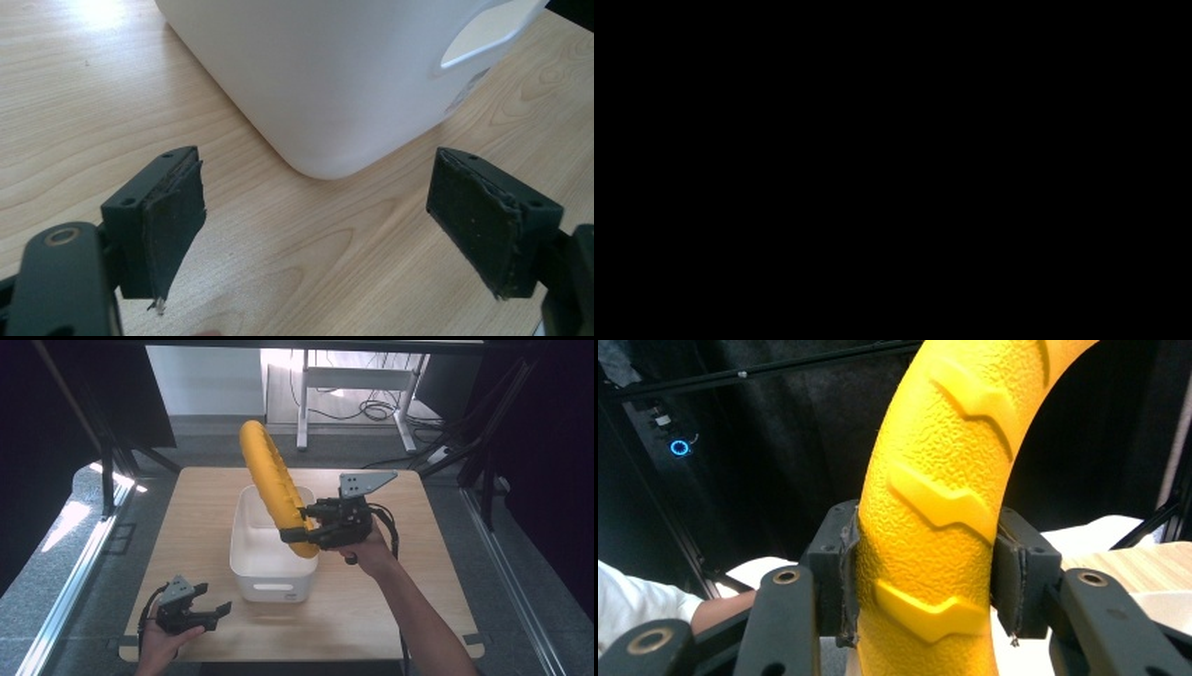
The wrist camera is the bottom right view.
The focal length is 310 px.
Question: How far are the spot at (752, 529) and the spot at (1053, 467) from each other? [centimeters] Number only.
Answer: 132.7

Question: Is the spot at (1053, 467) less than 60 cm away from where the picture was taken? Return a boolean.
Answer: false

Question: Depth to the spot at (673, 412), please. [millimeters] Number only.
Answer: 1116

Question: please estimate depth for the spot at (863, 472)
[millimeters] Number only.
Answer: 1249

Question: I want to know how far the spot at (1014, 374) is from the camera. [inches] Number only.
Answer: 2.9

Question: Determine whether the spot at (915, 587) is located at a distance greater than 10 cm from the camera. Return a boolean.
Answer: false

